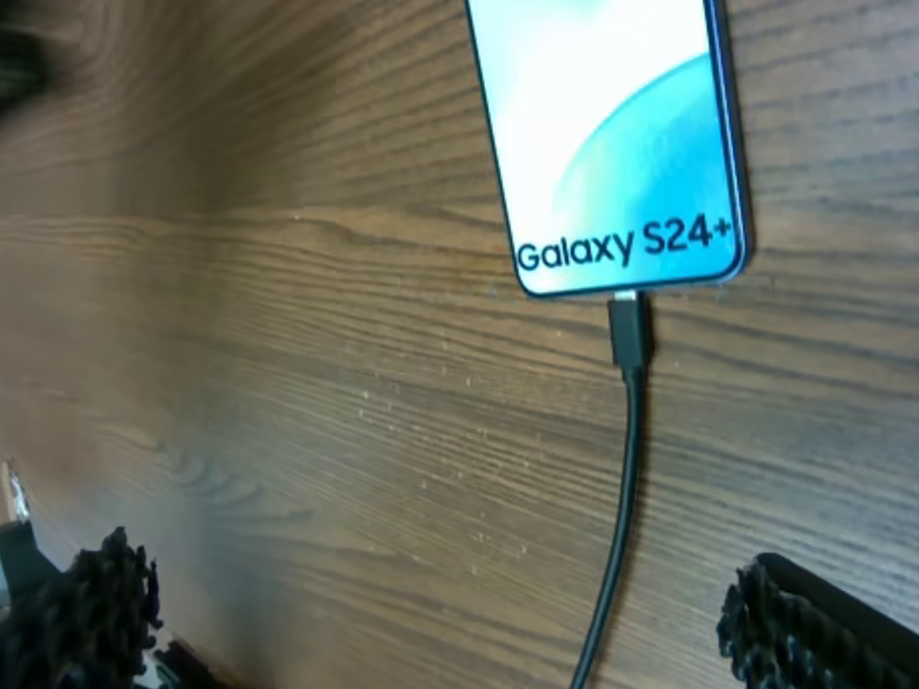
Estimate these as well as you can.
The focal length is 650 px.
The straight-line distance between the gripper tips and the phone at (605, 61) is 0.147 m.
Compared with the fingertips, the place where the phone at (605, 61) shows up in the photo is higher.
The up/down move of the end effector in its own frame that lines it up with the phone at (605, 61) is 0.068 m up.
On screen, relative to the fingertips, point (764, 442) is higher.
